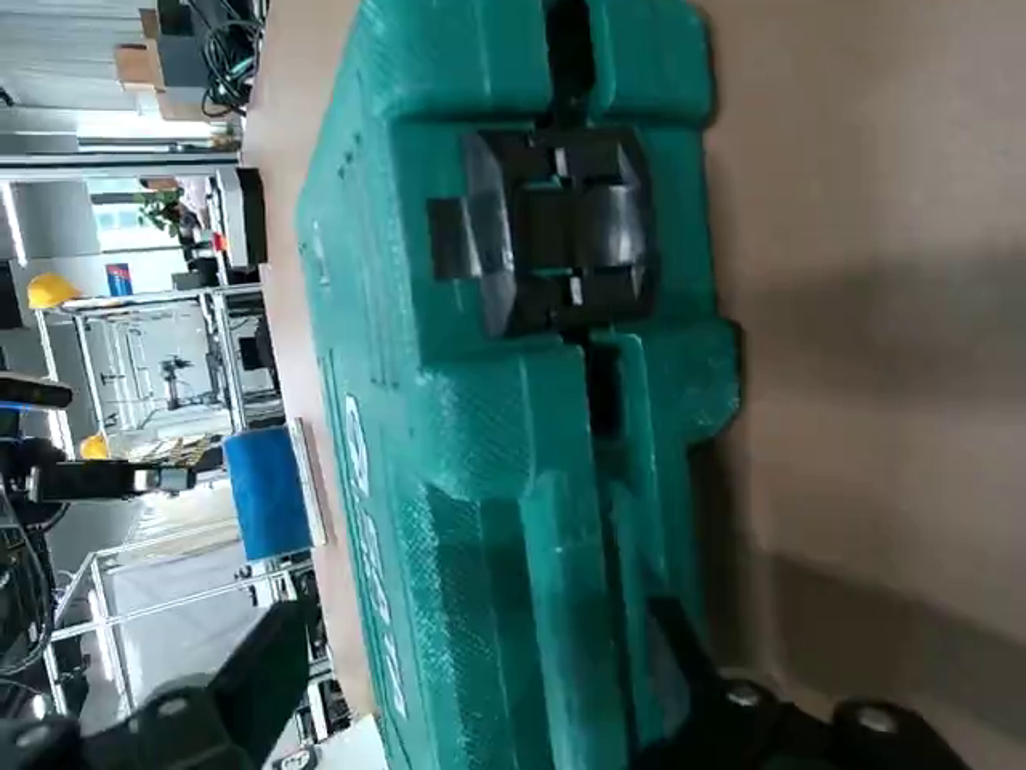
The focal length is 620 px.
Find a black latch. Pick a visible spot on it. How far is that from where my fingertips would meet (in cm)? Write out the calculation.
Where the fingertips would meet: pixel (481, 605), depth ≈ 15.6 cm
Black latch: pixel (553, 225), depth ≈ 13.9 cm
Ahead = object depth − fingertip depth = 13.9 − 15.6 = -1.7 cm
Right of the fingertips ≈ 1.7 cm
Down from the fingertips ≈ -9.1 cm
Distance = √(ahead² + right² + down²) = √((-1.7)² + 1.7² + (-9.1)²) = 9.4 cm
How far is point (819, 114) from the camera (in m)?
0.139
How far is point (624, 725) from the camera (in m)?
0.157
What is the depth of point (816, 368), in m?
0.151
